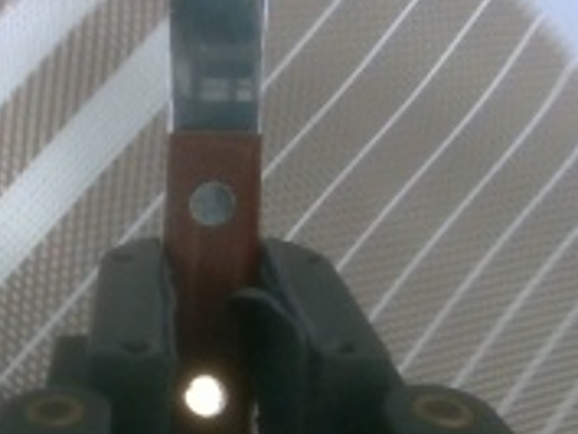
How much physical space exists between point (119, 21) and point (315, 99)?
0.153 feet

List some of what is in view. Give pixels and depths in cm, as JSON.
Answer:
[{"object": "brown wooden handle", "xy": [207, 226], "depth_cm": 9.0}]

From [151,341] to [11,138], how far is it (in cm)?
8.1

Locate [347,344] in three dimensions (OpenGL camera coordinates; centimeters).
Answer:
(0.6, -1.3, -7.6)

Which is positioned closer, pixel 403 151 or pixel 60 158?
pixel 60 158

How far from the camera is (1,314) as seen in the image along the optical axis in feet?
0.435

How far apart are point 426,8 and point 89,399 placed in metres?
0.138

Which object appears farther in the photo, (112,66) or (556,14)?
(556,14)

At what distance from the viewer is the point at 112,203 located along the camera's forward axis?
0.469 ft

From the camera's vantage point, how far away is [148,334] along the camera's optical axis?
0.073 meters

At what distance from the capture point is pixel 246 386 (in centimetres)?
9.0

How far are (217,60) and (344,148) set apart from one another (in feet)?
0.261

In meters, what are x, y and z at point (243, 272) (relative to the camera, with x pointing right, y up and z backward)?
(-0.006, -0.007, -0.090)

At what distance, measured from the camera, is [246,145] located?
9.1 cm

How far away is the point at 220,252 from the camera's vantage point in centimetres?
8.9

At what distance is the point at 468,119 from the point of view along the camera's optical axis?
18.0cm

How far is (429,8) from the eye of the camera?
17.7 centimetres
